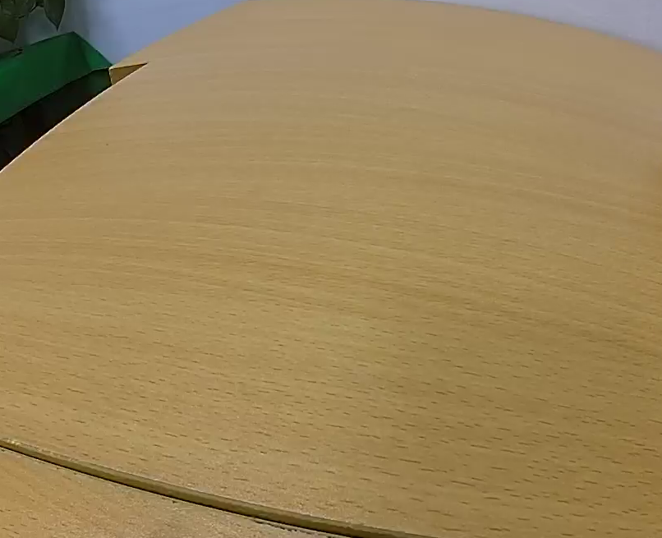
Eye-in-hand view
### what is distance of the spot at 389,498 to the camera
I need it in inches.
Approximately 4.7 inches.

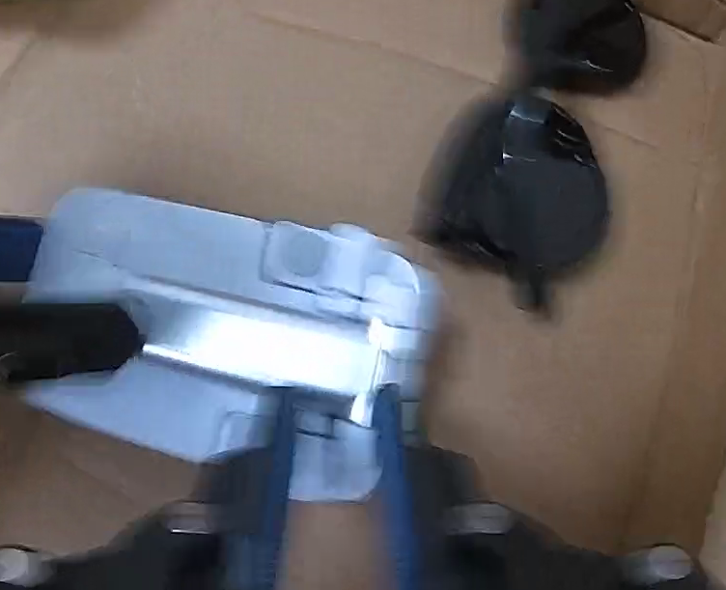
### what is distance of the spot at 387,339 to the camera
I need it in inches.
Approximately 5.3 inches.

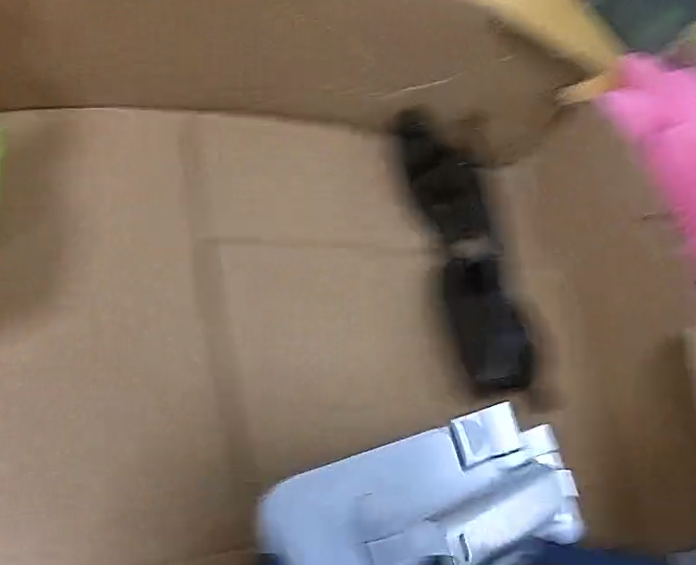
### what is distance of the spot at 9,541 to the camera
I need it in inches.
Approximately 4.2 inches.

